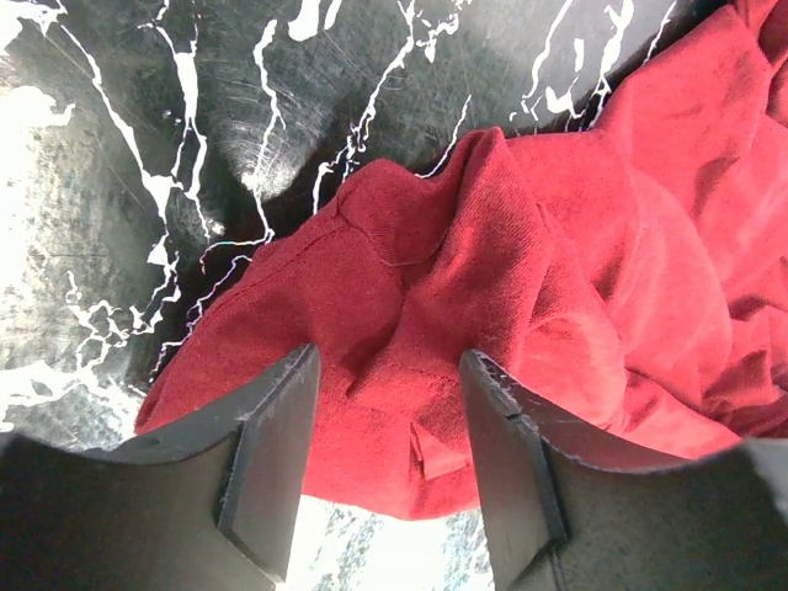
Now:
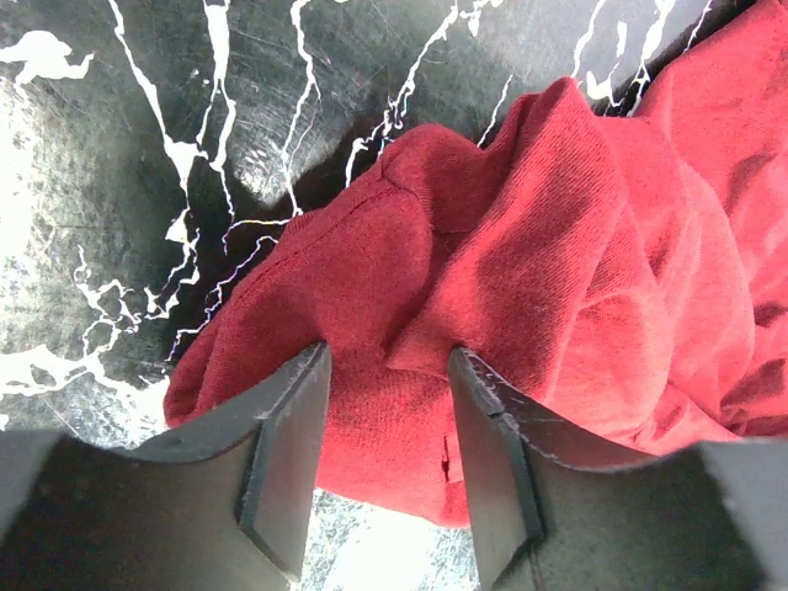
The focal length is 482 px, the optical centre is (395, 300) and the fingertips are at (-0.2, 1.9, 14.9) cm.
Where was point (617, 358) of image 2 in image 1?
[570, 366]
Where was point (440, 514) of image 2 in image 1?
[409, 512]
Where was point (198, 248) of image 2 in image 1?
[178, 269]
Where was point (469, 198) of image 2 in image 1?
[419, 233]
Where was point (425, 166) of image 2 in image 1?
[375, 205]
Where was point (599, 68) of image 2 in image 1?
[557, 83]
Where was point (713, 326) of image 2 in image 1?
[686, 323]
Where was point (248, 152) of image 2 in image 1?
[220, 181]
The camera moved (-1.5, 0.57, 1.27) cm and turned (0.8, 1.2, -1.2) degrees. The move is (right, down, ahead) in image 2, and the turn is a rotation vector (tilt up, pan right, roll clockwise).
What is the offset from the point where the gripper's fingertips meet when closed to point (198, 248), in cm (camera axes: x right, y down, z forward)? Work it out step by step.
Same point in image 1: (178, 269)
Lens distortion: small
Corrected for the turn = (178, 269) rotated by (-0.8, -1.2, 1.2) degrees = (167, 271)
Disparity in x = 167 - 198 = -31 px
Pixels from centre = 167 - 395 = -228 px
Depth = (focal length · move right - pixels from centre · move ahead) / disparity = (482 · (-1.5) - (-228) · 1.27) / (-31) = (-723 - (-289.56)) / (-31) = -433.44 / (-31) = 14.0 cm
Right of the camera = (x - centre x) · depth / focal length = (198 - 395) · 14.0 / 482 = -5.7 cm
Down from the camera = (y - centre y) · depth / focal length = (248 - 300) · 14.0 / 482 = -1.5 cm
Offset = (right, down, depth) - fingertips = (-5.7, -1.5, 14.0) - (-0.2, 1.9, 14.9) = (-5.5, -3.4, -0.9) cm
Between the fingers? no
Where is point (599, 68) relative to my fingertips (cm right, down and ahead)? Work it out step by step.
Same point in image 1: (557, 83)
Lens distortion: small
Corrected for the turn = (557, 83) rotated by (-0.8, -1.2, 1.2) degrees = (549, 96)
Disparity in x = 549 - 599 = -50 px
Pixels from centre = 549 - 395 = 154 px
Depth = (focal length · move right - pixels from centre · move ahead) / disparity = (482 · (-1.5) - 154 · 1.27) / (-50) = (-723 - 195.58) / (-50) = -918.58 / (-50) = 18.4 cm
Right of the camera ≈ 7.9 cm
Down from the camera ≈ -9.0 cm
Offset = (right, down, depth) - fingertips = (7.9, -9.0, 18.4) - (-0.2, 1.9, 14.9) = (8.1, -10.9, 3.5) cm
Between the fingers? no
